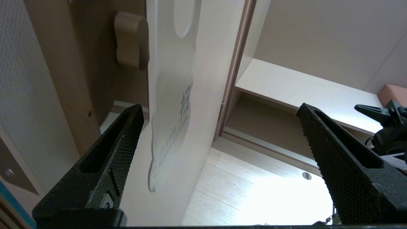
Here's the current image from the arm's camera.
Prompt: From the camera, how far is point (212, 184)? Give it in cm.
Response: About 113.9 cm

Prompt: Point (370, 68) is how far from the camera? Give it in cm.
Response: About 116.1 cm

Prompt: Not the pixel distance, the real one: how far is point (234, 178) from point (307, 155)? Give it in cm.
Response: About 50.7 cm

